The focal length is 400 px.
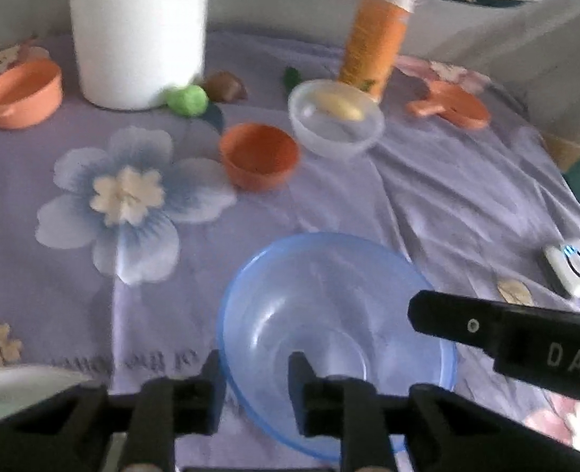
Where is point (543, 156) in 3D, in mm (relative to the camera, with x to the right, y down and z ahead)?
(380, -124, 493)

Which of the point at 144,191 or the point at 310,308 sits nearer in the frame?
the point at 310,308

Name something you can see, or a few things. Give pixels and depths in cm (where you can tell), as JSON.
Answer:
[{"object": "white jug", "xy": [139, 14], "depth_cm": 30.4}, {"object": "clear blue bowl", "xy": [333, 339]}, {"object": "purple flowered cloth", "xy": [439, 200], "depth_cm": 37.3}, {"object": "orange bottle", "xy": [378, 41], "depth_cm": 36.8}, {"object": "orange bowl", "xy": [260, 155], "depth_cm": 34.3}, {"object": "orange handled cup", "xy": [23, 92]}]

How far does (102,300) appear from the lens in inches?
9.75

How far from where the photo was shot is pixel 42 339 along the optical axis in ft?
0.728

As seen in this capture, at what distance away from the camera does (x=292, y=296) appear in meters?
0.181

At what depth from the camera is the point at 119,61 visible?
0.336 metres

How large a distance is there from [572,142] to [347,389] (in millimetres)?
673

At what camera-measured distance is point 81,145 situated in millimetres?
335

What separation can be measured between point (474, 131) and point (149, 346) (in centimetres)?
46.2

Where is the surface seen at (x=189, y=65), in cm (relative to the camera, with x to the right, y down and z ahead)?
(-10.3, -18.3, 38.3)

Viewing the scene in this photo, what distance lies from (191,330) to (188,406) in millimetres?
162

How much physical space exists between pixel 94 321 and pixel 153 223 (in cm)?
9.3

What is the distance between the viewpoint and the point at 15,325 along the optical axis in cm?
22.3

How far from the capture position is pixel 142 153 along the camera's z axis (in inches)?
13.43

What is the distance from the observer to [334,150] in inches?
14.09

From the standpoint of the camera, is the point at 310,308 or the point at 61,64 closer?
the point at 310,308

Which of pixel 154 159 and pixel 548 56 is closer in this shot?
pixel 154 159
